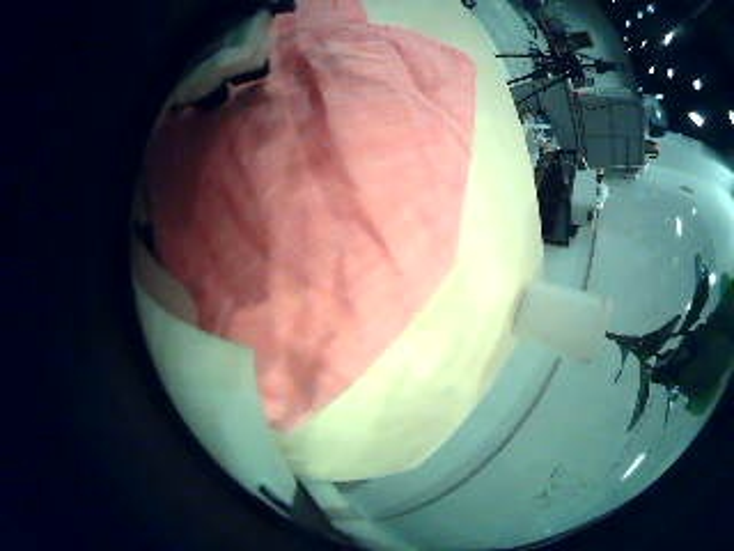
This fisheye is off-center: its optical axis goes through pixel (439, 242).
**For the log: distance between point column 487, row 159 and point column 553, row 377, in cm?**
99.5 cm.

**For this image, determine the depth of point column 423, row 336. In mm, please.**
175 mm.

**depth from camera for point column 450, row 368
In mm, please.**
229 mm.

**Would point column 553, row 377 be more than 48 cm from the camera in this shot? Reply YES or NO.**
YES.

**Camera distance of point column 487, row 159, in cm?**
19.8 cm.

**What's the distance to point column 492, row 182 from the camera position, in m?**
0.212 m.

